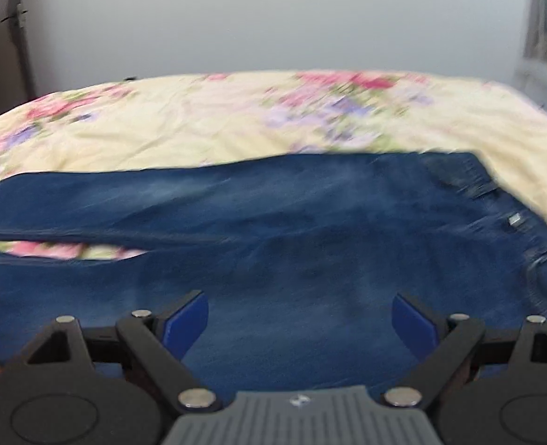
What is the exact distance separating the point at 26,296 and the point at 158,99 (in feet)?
2.131

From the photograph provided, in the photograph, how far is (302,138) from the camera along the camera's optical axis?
62.5 cm

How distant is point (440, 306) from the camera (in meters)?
0.306

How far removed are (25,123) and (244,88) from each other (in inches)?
25.43

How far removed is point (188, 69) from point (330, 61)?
88.7 centimetres

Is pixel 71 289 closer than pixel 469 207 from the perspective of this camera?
Yes

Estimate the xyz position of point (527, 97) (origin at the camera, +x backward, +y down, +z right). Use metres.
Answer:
(-1.831, -0.857, 1.725)

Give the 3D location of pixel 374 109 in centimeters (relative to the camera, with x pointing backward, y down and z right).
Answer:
(-72.3, -25.0, 22.1)

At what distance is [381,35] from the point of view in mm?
1767

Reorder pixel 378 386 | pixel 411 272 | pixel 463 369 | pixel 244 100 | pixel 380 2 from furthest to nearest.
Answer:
pixel 380 2
pixel 244 100
pixel 411 272
pixel 378 386
pixel 463 369

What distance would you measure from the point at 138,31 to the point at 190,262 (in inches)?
84.40

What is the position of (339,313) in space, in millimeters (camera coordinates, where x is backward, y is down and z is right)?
(-316, 85, 60)

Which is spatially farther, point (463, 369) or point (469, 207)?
point (469, 207)

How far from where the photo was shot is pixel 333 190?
489 mm

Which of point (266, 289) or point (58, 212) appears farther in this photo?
point (58, 212)

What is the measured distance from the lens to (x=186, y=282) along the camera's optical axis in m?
0.351

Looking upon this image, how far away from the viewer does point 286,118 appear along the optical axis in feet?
2.283

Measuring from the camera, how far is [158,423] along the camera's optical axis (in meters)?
0.051

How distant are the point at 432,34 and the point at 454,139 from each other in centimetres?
156.7

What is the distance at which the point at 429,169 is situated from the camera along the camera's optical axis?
1.650 ft

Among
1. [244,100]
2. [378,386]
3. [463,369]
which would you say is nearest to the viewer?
[463,369]

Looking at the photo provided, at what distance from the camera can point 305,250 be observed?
353mm

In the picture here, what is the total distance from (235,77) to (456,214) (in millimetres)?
768
